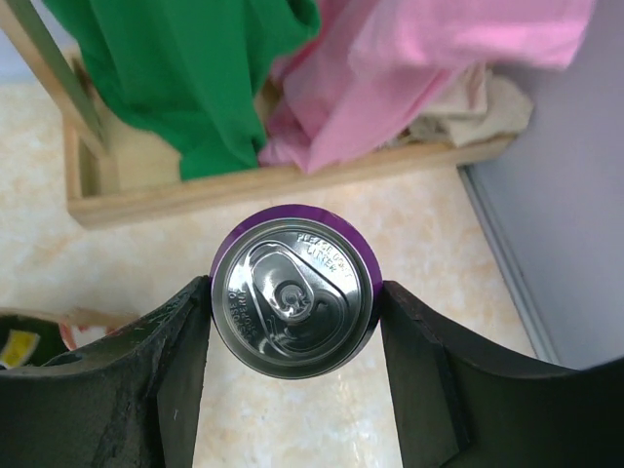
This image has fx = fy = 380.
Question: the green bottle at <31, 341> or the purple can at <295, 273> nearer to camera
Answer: the purple can

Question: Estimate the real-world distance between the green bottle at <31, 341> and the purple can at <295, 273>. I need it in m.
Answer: 0.283 meters

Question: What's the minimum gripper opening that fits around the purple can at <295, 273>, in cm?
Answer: 5.7 centimeters

